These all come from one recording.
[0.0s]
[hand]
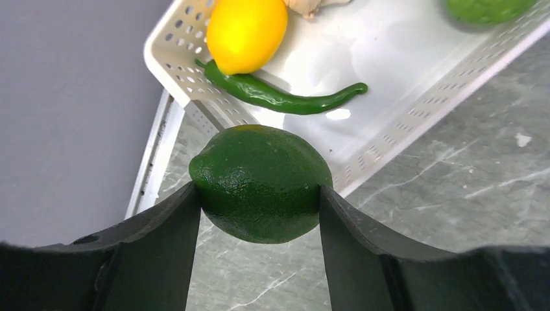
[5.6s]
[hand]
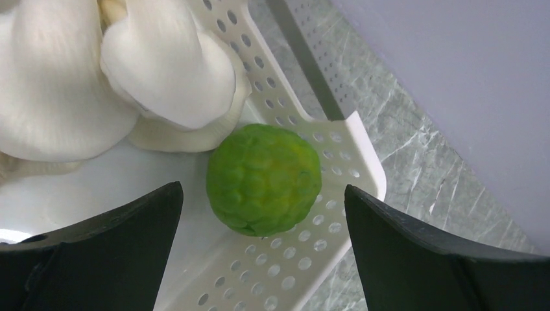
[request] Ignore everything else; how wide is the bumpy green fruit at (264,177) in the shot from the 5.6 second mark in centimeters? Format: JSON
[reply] {"result_cm": 7}
